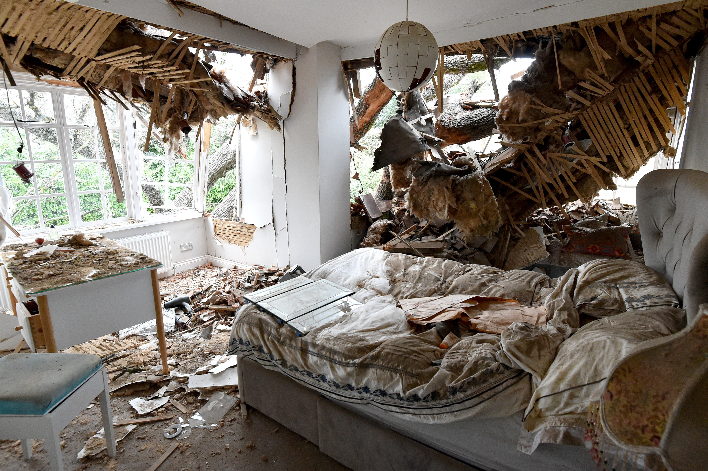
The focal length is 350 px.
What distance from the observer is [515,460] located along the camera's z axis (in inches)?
54.2

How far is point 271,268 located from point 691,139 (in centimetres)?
429

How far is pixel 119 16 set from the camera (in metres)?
2.60

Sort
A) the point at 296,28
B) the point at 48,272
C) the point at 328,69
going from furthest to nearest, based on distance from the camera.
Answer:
the point at 328,69 → the point at 296,28 → the point at 48,272

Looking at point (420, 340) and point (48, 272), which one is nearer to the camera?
point (420, 340)

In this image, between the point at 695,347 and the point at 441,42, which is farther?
the point at 441,42

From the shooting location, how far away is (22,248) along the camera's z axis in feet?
9.32

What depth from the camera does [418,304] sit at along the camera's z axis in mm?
2243

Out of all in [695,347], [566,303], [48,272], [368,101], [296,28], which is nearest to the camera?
[695,347]

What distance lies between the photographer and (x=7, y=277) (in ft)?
8.58

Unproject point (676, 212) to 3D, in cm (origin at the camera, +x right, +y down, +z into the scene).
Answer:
(167, -12, 181)

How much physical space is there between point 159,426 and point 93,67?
283 cm

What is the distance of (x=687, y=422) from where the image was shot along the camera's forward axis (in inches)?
17.5

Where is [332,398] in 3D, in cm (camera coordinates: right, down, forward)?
(-11, 85, 186)

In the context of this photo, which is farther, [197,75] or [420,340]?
[197,75]

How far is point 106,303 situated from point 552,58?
13.1 ft

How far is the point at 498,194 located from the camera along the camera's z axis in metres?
3.85

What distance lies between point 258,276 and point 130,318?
199 cm

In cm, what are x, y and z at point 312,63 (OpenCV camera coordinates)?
(-44, -182, 371)

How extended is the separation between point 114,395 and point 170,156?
12.0 feet

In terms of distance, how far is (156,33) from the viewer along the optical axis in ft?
10.5

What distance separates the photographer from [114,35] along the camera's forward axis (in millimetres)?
2783

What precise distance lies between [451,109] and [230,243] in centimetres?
353
